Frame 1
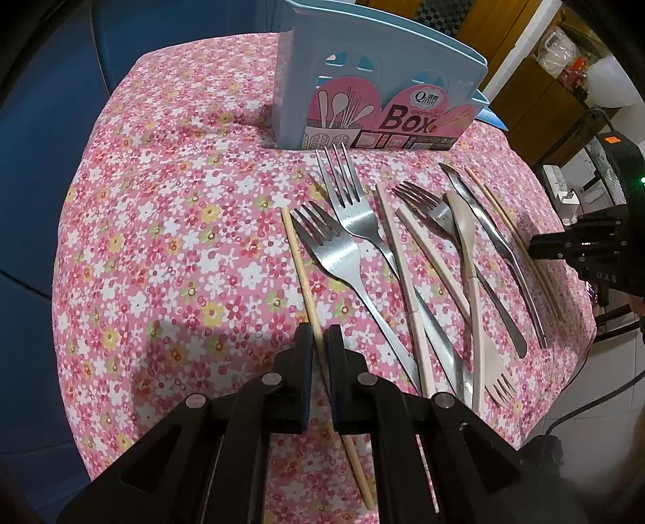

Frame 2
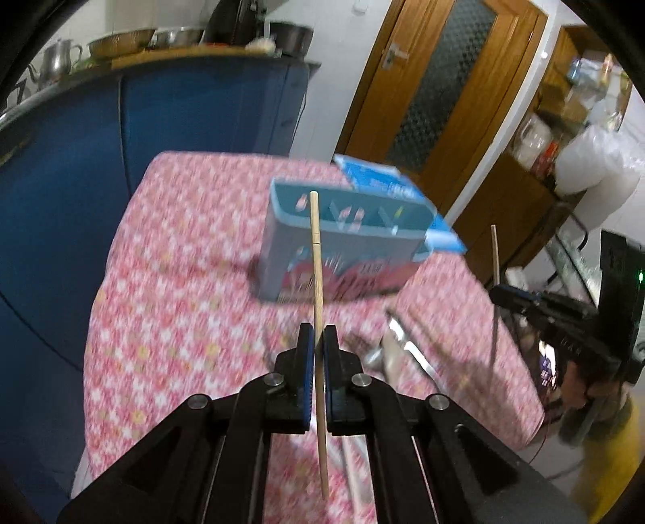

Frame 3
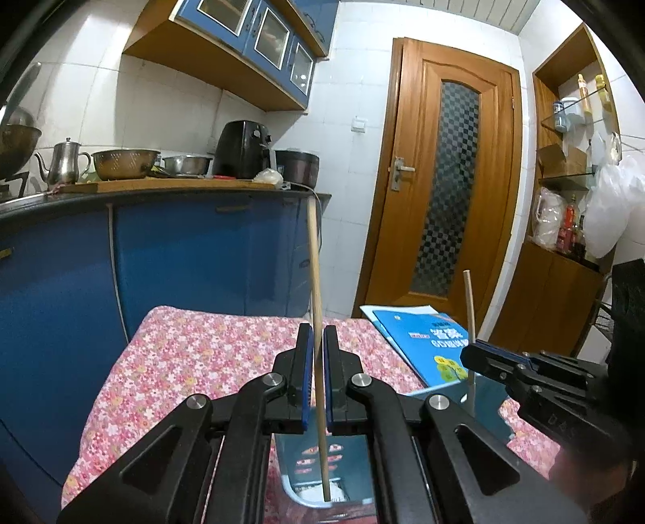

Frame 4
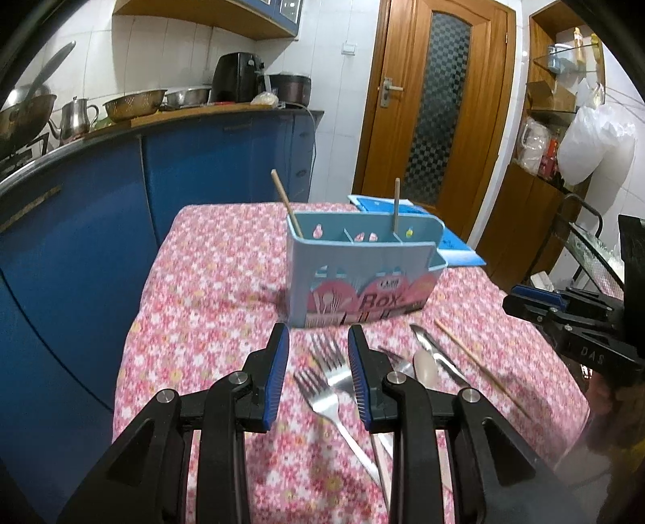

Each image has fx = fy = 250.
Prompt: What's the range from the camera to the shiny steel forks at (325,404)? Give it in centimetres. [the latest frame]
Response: 19.5 centimeters

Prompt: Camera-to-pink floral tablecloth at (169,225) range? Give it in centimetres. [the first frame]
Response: 12.8 centimeters

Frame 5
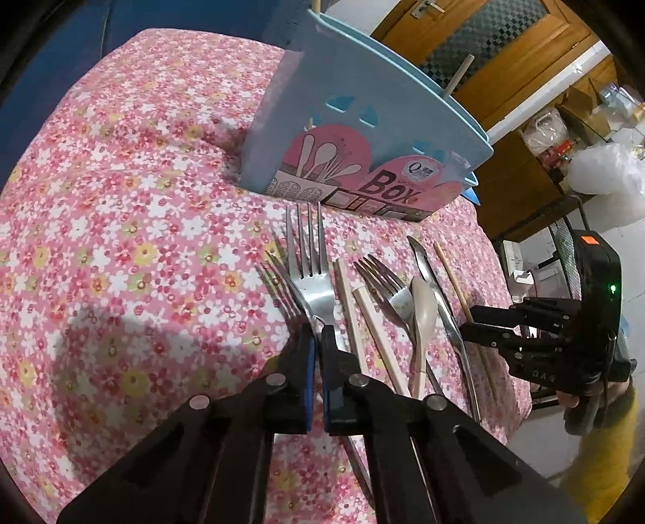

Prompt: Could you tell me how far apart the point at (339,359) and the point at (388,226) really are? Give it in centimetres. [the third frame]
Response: 126.0 centimeters

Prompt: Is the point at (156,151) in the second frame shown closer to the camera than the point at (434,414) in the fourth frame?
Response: no

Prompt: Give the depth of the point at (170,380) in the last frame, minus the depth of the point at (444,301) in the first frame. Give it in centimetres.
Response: -6.1 centimeters

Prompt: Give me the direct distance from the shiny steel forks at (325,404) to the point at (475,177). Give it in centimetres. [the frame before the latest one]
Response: 158.8 centimeters

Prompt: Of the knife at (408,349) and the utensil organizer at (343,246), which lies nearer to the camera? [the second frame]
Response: the utensil organizer

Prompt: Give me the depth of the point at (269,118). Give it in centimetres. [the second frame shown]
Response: 96.0 centimeters

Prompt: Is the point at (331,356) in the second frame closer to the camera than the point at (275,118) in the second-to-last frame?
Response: yes

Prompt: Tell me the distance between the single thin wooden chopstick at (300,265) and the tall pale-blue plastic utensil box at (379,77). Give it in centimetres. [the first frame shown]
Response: 13.0 centimeters

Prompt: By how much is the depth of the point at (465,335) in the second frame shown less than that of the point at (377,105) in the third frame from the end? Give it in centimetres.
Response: 92.3 centimeters

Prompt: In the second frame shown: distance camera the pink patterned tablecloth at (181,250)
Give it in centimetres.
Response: 25.1 centimeters

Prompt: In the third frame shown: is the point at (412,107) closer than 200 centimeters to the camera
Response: yes

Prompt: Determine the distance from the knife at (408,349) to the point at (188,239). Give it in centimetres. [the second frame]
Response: 28.2 centimeters

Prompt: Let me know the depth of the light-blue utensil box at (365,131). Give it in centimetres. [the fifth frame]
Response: 11.6 centimeters

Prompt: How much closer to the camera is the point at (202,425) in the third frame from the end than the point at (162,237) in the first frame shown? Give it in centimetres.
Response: 6.9 centimeters

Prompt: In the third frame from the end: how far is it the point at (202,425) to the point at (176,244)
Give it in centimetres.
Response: 52.1 centimeters

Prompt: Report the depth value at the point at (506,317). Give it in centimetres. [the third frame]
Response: 110.5 centimeters

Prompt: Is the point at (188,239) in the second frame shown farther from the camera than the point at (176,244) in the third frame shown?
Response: no

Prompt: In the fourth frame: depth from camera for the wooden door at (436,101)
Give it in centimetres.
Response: 105.7 centimeters

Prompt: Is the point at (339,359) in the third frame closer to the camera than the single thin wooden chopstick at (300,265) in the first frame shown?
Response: yes

